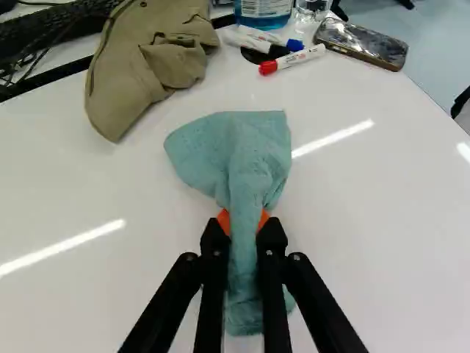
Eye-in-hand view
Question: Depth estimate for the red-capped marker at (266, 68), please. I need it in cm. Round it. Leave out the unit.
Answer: 28

